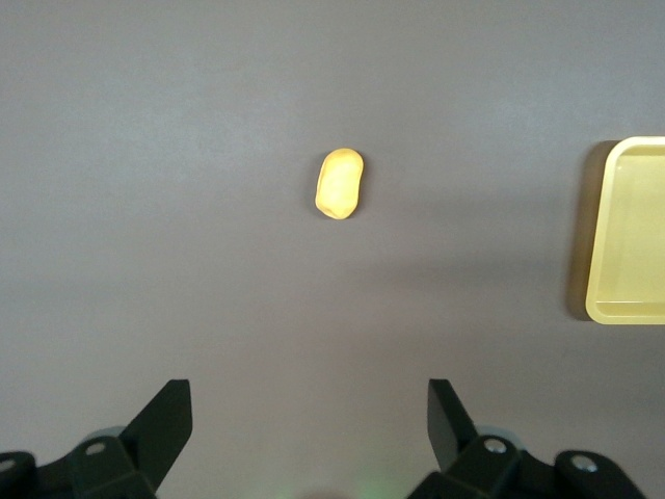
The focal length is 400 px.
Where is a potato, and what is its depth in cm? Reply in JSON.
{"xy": [341, 183], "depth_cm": 52.3}
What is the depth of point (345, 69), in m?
0.536
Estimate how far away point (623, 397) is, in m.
0.621
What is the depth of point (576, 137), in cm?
54.6
